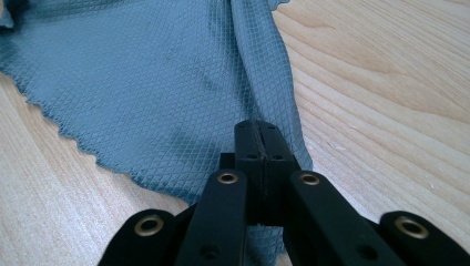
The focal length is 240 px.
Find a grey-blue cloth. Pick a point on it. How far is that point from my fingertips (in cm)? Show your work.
Where the fingertips would meet: at (253, 146), depth ~ 11.2 cm
Grey-blue cloth: at (145, 72), depth ~ 12.2 cm
Forward = object depth - fingertip depth = 12.2 - 11.2 = 1.0 cm
Right of the fingertips ~ -5.4 cm
Down from the fingertips ~ -3.7 cm
Straight-line distance = sqrt(forward**2 + right**2 + down**2) = sqrt(1.0**2 + (-5.4)**2 + (-3.7)**2) = 6.6 cm
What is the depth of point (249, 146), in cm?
8.2
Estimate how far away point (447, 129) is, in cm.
12.5
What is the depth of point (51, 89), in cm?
11.0
